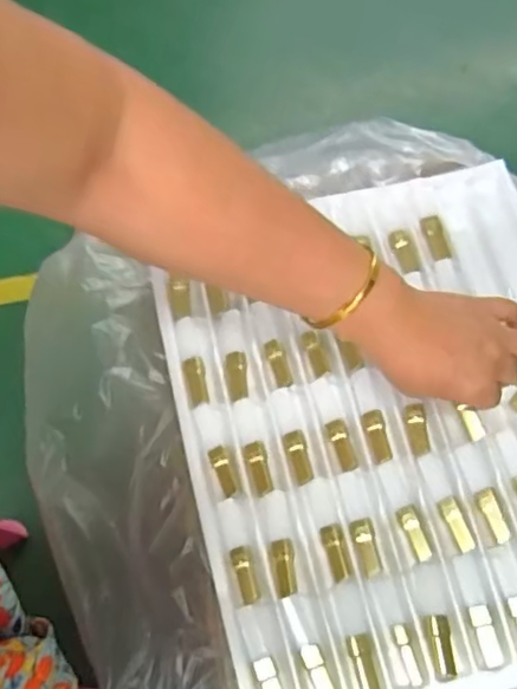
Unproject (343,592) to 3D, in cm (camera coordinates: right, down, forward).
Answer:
(5.9, 17.5, 46.8)

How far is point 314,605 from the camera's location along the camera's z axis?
46.5cm

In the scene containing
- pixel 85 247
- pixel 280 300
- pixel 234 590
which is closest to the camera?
pixel 280 300

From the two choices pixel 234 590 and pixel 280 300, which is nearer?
pixel 280 300

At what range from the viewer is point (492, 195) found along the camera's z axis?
0.625 meters

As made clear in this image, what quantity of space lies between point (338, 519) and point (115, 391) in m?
0.205

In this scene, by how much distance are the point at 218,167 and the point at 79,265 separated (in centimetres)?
26.7

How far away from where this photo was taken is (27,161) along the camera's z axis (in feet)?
0.939

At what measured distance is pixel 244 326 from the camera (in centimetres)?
55.9

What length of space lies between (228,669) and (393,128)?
50.1 cm

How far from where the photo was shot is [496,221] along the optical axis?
623mm

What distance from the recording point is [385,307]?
1.398ft

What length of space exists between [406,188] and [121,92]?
342 mm

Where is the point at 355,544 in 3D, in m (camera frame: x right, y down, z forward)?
(0.069, 0.145, 0.481)

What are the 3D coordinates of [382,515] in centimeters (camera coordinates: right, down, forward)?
(8.9, 12.6, 48.9)

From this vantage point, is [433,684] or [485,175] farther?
[485,175]

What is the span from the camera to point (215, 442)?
52.0cm

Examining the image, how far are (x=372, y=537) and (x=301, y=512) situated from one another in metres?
0.053

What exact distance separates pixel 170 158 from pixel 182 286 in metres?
0.223

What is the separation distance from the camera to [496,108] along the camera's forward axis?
1.283m

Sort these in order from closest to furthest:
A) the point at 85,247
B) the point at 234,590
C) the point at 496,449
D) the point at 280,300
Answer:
the point at 280,300, the point at 234,590, the point at 496,449, the point at 85,247

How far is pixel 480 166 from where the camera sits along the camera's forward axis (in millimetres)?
633

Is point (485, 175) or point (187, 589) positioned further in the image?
point (485, 175)
